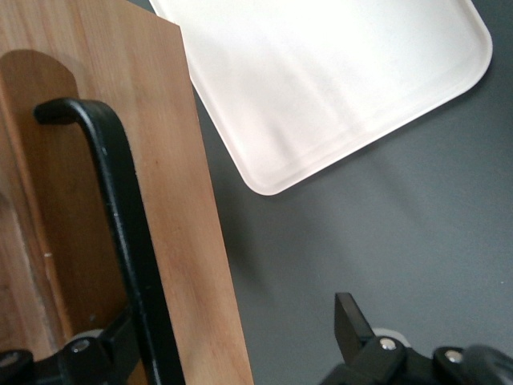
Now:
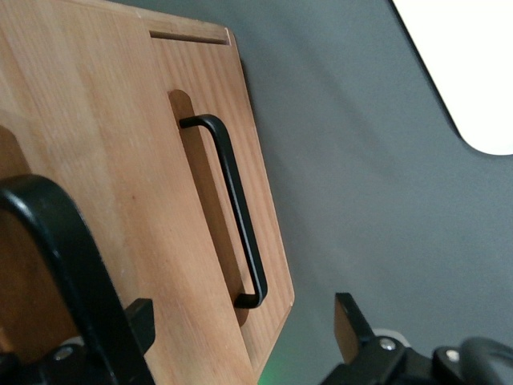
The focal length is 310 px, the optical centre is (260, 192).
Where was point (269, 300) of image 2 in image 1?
hidden
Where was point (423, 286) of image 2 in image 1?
[247, 301]
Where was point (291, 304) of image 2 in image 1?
hidden
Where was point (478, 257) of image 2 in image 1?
[275, 275]
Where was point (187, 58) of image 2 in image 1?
hidden
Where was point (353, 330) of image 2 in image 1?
on the gripper
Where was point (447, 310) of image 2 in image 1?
[264, 322]
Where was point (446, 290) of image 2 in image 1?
[261, 304]
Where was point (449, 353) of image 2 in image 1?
on the gripper
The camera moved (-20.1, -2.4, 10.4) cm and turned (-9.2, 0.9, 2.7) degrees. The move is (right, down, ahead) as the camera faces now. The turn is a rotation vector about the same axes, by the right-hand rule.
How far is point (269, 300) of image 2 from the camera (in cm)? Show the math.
In image 1: hidden, so can't triangulate
Depth by eye ≈ 34.3 cm
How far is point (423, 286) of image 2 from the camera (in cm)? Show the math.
In image 1: (247, 301)
Lens distortion: small
Without the rotation = (247, 301) rotated by (9.2, -0.9, -2.7) degrees = (247, 248)
Parallax in x = 247 - 423 = -176 px
Pixels from centre = 247 - 260 = -13 px
Depth = (focal length * move right - pixels from centre * move ahead) / parallax = (310 * (-20.1) - (-13) * 10.4) / (-176) = (-6231 - (-135.2)) / (-176) = -6095.8 / (-176) = 34.6 cm
